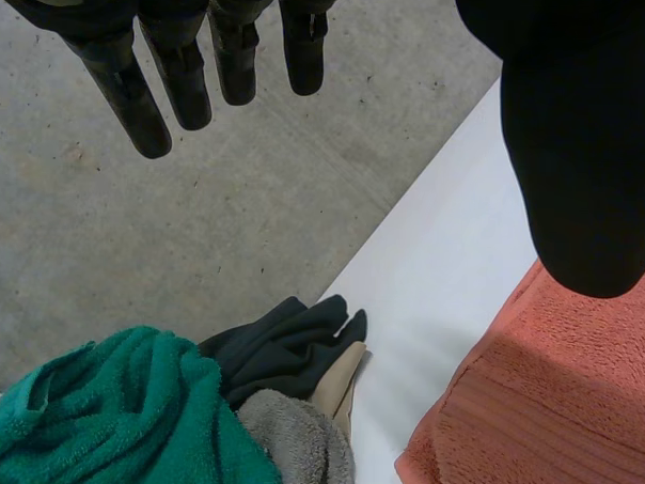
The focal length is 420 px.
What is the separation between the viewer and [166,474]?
285mm

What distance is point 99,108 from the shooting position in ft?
1.925

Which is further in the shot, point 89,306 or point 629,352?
point 89,306

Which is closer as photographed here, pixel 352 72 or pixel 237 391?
pixel 237 391

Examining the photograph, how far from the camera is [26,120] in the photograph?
1.856 feet

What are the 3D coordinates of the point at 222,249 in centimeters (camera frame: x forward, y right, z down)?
(63.7, -15.2, 1.1)

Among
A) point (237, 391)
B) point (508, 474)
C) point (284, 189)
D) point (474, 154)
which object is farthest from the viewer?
point (284, 189)

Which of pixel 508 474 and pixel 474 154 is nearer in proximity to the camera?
pixel 508 474

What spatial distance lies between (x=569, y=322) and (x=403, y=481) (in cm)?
13.9

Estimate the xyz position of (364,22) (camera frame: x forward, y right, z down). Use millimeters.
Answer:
(672, 67, -351)

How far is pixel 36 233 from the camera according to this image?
22.66 inches

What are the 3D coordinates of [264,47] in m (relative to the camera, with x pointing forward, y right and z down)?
(0.637, -0.089, -0.296)

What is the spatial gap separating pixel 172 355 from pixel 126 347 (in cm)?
5.1

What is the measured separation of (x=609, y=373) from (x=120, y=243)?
59.1cm

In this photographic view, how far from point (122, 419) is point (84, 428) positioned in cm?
2.4

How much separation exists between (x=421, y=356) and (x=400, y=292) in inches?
4.57

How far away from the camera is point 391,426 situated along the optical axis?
1.002 feet

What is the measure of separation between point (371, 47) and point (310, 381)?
53.8 centimetres

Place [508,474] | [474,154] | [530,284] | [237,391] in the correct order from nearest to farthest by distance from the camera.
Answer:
[508,474]
[530,284]
[237,391]
[474,154]

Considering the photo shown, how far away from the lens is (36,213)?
1.884 ft

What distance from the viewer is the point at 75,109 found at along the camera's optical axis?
58.0 cm

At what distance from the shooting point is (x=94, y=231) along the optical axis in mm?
593

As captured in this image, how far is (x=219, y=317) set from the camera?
0.641 metres
